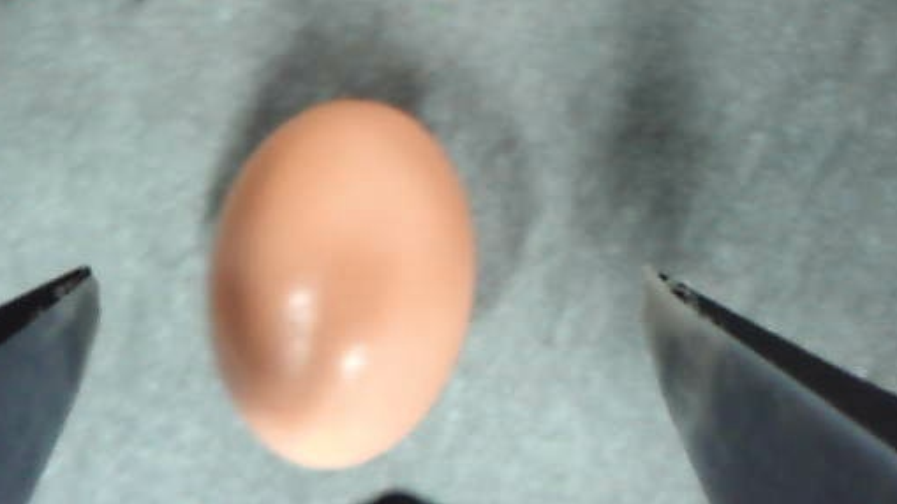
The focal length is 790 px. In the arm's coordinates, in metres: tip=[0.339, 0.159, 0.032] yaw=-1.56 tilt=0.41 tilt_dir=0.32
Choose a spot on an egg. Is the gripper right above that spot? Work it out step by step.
Egg: pixel (344, 244)
Spot straight below the gripper: (386, 290)
Error right in the picture ≈ -0.005 m
Error up in the picture ≈ 0.010 m
Picture right, in the arm's axes = (cos(yaw), sin(yaw)) = (cos(-1.56), sin(-1.56)) = (0.011, -1.000)
Picture up, in the arm's axes = (-sin(yaw), cos(yaw)) = (1.000, 0.011)
Move = error right × picture right + error up × picture up = -0.005 × (0.011, -1.000) + 0.010 × (1.000, 0.011) = (0.010, 0.005) m
Target = tip + move = (0.339, 0.159) + (0.010, 0.005) = (0.349, 0.164) m
Distance to move = √(0.010² + 0.005²) = 0.011 m
Lined up (within 0.02 m)? 0.011 < 0.02, so yes
